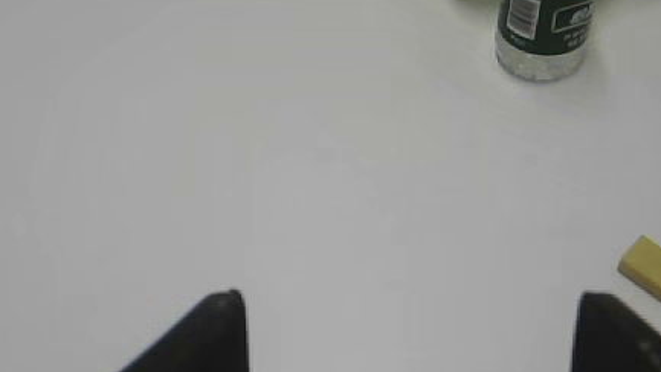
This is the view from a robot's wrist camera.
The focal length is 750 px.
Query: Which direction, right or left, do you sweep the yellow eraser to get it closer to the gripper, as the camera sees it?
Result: Left
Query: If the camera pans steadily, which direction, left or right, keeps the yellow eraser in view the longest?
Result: Right
